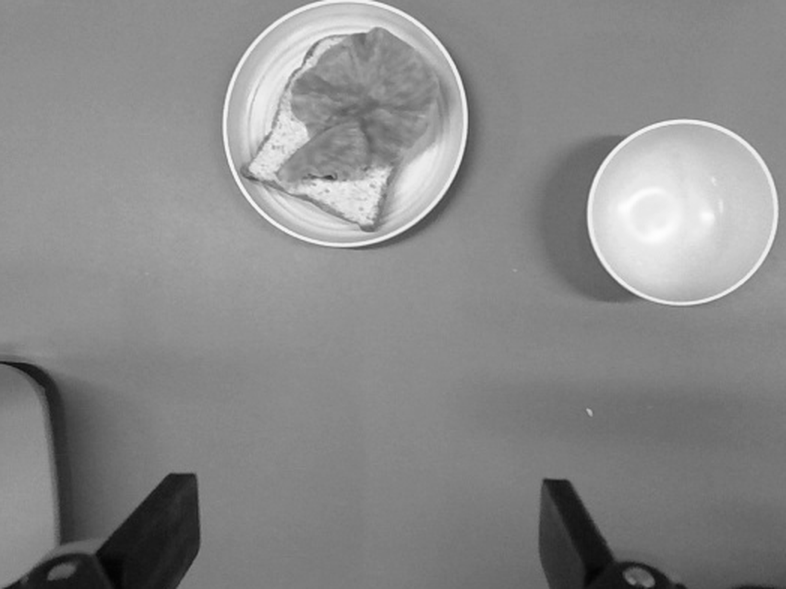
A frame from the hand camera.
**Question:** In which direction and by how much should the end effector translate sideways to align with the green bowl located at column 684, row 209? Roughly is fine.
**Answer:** Right 0.23 m

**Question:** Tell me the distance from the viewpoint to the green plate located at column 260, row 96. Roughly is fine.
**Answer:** 0.48 m

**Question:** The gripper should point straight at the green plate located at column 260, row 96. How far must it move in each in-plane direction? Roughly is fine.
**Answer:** Left 0.11 m, then up 0.20 m

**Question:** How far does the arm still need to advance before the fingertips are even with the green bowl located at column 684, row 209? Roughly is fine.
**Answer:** 0.30 m

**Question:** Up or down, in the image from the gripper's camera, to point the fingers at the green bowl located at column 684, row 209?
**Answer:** Up

